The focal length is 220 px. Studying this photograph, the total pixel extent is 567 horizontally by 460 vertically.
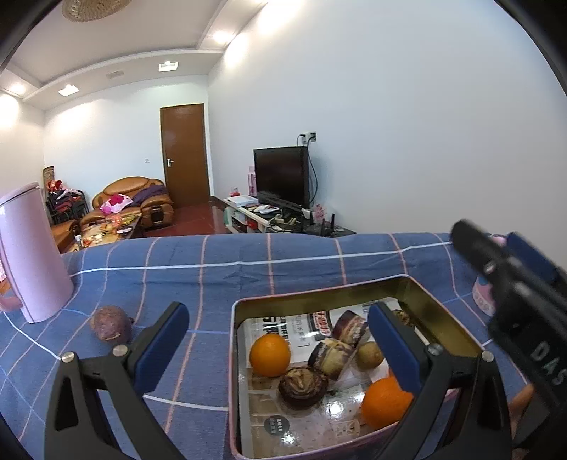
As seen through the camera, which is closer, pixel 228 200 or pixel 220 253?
pixel 220 253

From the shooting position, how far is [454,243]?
9.4 cm

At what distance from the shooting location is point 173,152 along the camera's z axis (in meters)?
3.598

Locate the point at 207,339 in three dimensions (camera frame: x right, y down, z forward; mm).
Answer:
(-75, 105, 207)

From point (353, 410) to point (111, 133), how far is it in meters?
4.650

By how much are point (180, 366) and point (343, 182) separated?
139.9 centimetres

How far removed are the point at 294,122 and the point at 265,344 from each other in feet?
5.978

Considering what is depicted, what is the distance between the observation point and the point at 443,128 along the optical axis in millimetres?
677

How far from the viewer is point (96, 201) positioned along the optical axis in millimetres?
2726

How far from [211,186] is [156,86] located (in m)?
2.511

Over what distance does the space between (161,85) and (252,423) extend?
4.847m

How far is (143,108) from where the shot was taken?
2960 mm

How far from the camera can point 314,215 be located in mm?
1423

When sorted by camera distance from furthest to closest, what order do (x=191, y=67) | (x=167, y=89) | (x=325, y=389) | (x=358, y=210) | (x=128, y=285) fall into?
(x=167, y=89) > (x=191, y=67) > (x=358, y=210) > (x=128, y=285) > (x=325, y=389)

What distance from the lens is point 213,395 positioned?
0.478ft

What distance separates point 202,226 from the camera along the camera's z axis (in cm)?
293.4

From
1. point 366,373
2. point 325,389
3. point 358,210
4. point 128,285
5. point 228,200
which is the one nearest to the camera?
point 325,389

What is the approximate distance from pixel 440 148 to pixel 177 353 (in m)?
1.164

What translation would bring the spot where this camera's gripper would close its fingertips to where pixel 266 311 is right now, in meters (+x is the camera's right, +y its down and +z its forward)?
(-0.011, 0.037, 0.085)

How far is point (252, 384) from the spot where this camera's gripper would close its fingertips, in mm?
96

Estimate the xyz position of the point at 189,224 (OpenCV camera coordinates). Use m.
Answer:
(-1.310, -0.265, 3.050)

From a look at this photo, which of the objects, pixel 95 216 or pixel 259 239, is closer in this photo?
pixel 259 239

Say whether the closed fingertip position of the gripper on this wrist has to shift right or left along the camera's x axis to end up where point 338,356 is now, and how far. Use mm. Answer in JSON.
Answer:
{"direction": "right", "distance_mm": 49}

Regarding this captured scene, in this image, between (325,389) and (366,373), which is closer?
(325,389)

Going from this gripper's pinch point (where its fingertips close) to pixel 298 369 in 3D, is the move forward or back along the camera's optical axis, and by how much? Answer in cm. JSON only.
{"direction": "forward", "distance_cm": 2.0}

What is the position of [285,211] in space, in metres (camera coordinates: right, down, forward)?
(0.061, -0.240, 1.694)

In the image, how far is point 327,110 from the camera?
4.198ft
